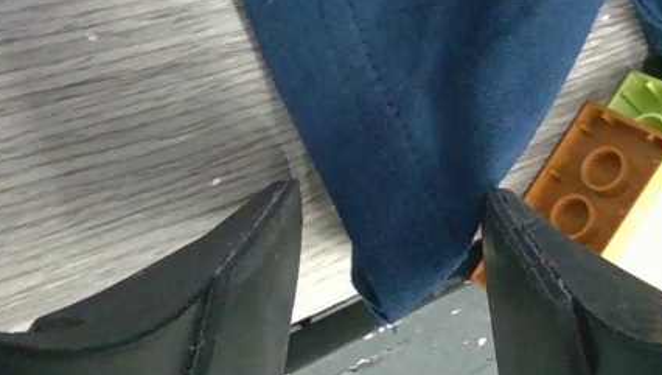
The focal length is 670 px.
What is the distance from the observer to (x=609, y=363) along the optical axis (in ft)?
0.199

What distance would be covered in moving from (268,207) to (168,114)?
2.6 centimetres

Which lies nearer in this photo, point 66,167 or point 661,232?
point 66,167

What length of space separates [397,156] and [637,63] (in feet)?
0.315

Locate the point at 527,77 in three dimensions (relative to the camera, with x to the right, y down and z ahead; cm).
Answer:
(4.2, -2.4, 13.9)

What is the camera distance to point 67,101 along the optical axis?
121 mm

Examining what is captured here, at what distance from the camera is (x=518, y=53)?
5.36 inches

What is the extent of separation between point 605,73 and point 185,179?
4.84 inches

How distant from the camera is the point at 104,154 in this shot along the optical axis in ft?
0.423

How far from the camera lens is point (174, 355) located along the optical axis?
7.3 centimetres

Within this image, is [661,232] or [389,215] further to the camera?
[661,232]

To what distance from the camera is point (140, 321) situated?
78 mm

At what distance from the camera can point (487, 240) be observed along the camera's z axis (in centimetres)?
14.0

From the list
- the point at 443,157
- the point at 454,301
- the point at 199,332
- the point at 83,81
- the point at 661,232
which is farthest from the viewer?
the point at 454,301

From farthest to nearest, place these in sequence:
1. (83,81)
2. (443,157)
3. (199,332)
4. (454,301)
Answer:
(454,301), (443,157), (83,81), (199,332)

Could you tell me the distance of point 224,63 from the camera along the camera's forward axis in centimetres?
13.2

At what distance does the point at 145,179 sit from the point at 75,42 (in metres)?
0.030

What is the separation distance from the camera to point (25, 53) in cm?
11.5

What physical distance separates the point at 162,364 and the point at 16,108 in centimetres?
6.9

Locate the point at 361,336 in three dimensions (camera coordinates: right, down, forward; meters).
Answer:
(0.009, 0.040, 0.187)

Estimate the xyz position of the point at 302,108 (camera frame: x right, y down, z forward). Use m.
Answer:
(-0.006, -0.017, 0.140)

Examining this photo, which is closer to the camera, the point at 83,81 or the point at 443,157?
the point at 83,81
